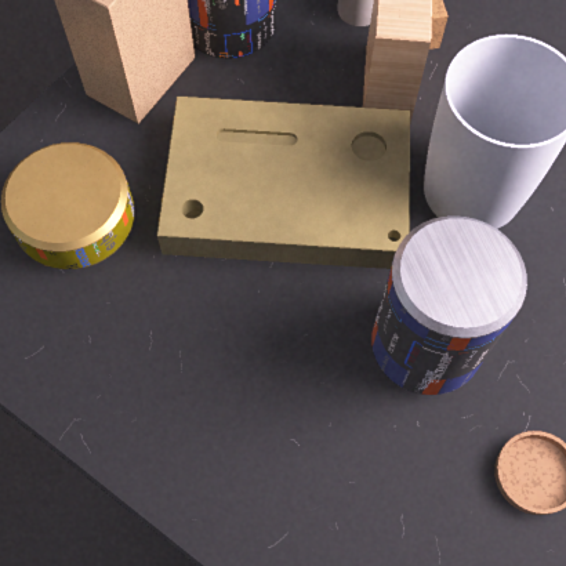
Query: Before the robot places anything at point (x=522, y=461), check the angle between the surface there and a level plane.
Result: 0 degrees
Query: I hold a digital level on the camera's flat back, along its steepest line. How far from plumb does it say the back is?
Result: 65 degrees
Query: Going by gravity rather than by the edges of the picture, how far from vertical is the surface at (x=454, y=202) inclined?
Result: 4 degrees
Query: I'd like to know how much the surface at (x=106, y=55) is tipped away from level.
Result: 90 degrees
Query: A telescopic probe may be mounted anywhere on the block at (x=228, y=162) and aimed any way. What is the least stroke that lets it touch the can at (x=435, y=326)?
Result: 2 centimeters
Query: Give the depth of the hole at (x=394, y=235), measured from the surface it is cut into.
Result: 1 centimeter
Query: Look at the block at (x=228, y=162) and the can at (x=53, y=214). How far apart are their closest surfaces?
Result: 2 centimeters
